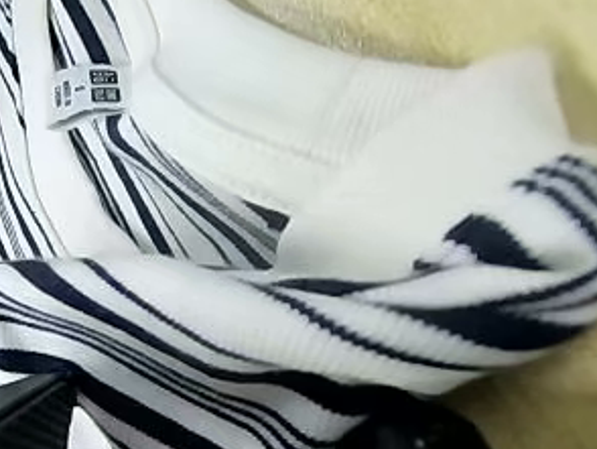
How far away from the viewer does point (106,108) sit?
Point (106,108) has a depth from the camera of 0.133 m.
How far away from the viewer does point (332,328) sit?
Point (332,328) has a depth from the camera of 0.071 m.
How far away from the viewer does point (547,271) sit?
Point (547,271) has a depth from the camera of 0.068 m.
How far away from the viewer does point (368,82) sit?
Point (368,82) has a depth from the camera of 0.100 m.
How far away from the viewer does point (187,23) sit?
Point (187,23) has a depth from the camera of 0.122 m.
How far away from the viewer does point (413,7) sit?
Point (413,7) has a depth from the camera of 0.100 m.
